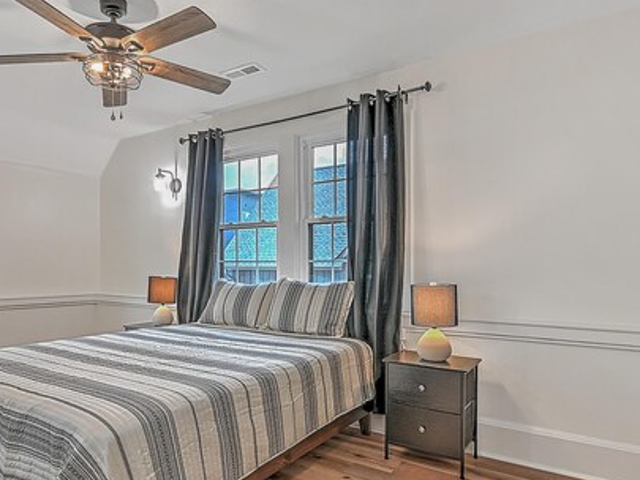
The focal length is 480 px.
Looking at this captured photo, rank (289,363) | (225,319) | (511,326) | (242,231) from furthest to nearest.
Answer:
1. (242,231)
2. (225,319)
3. (511,326)
4. (289,363)

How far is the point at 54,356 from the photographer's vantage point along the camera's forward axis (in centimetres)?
236

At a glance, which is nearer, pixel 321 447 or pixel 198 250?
pixel 321 447

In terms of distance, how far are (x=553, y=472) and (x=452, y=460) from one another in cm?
55

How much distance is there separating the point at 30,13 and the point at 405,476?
327 centimetres

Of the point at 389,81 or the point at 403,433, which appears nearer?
the point at 403,433

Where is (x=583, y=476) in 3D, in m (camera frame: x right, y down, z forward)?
(1.45, 1.32, 2.79)

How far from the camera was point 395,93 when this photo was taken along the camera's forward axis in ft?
11.3

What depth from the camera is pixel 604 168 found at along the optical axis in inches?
114

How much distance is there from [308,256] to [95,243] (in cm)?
279

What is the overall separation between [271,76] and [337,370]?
85.2 inches

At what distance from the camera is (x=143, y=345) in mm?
2777

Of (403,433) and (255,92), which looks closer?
(403,433)

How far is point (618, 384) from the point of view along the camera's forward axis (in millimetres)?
2782

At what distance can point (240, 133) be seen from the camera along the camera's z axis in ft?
14.0

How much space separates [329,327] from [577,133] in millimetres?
1844

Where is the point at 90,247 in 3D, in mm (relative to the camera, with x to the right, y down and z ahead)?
(-2596, 80, 5151)

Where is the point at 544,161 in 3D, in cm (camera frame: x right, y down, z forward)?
(130, -45, 306)

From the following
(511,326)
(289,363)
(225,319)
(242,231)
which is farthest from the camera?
(242,231)

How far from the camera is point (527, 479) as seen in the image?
274cm

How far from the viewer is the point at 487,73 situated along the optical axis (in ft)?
10.7

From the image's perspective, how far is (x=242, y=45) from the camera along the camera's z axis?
3.06 metres

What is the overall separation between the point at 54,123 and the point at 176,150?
1149 millimetres
